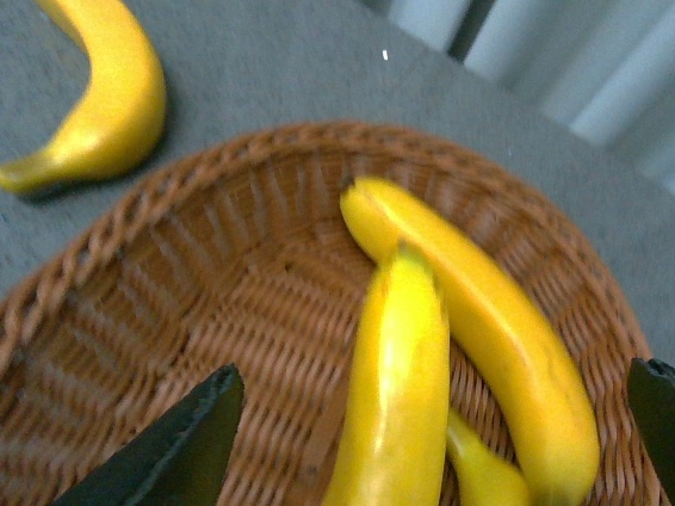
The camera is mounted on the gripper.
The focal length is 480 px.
Input: how far is the curved banana at x=494, y=494 away from the gripper tips
Roughly is fine. Reply in plain English.
Output: Around 5 inches, I'd say.
